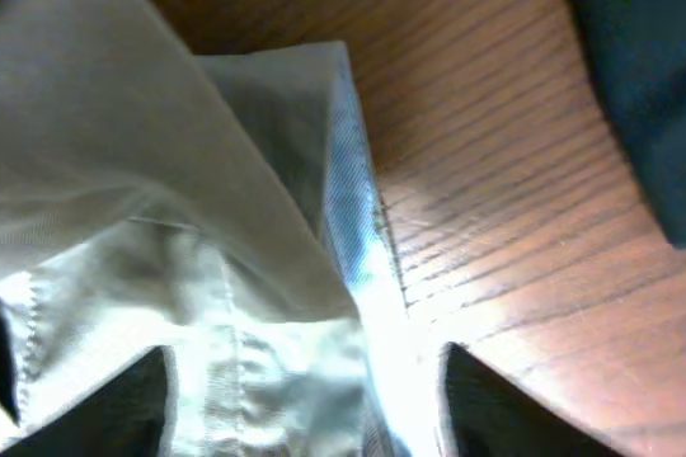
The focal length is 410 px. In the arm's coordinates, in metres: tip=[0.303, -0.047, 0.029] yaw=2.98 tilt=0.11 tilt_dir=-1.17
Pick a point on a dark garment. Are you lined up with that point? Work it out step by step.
Dark garment: pixel (645, 36)
Where the gripper would land: (310, 293)
Error right in the picture ≈ 0.077 m
Error up in the picture ≈ 0.075 m
Picture right, in the arm's axes = (cos(yaw), sin(yaw)) = (cos(2.98), sin(2.98)) = (-0.987, 0.161)
Picture up, in the arm's axes = (-sin(yaw), cos(yaw)) = (-0.161, -0.987)
Move = error right * picture right + error up * picture up = 0.077 * (-0.987, 0.161) + 0.075 * (-0.161, -0.987) = (-0.088, -0.062) m
Target = tip + move = (0.303, -0.047) + (-0.088, -0.062) = (0.215, -0.109) m
Length of the move = sqrt((-0.088)^2 + (-0.062)^2) = 0.108 m
Lined up (within 0.02 m)? 0.108 >= 0.02, so no
